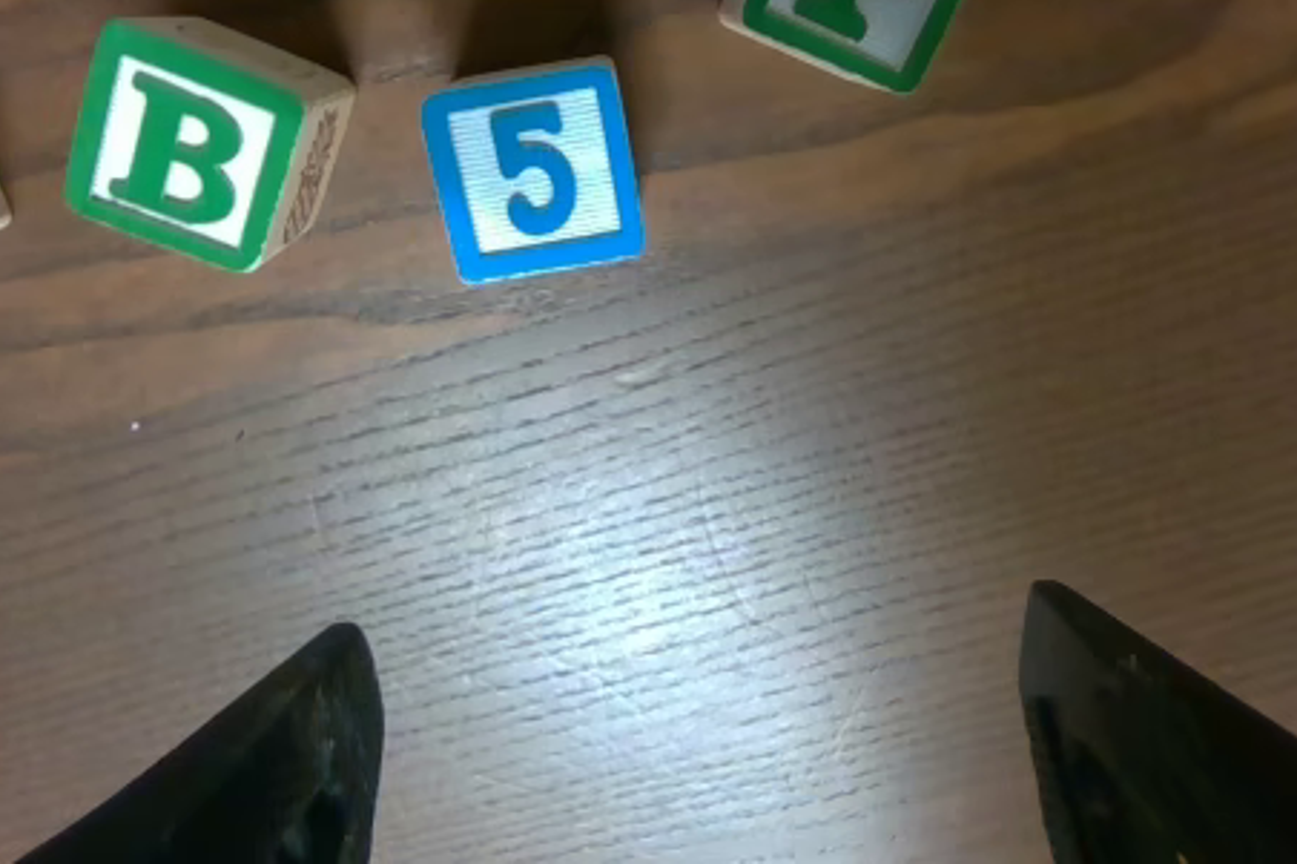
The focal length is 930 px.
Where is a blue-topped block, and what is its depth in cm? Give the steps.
Location: (529, 156)
Edge pixels: (514, 72), (552, 270)
Span in pixels = √((552 − 514)² + (270 − 72)²) = 202 px
Real span ≈ 3.0 cm
Depth = focal length × real span ÷ span in pixels = 930 × 3.0 ÷ 202 = 13.8 cm
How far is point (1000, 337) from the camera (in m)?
0.189
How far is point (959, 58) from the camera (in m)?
0.170
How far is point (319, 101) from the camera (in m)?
0.143
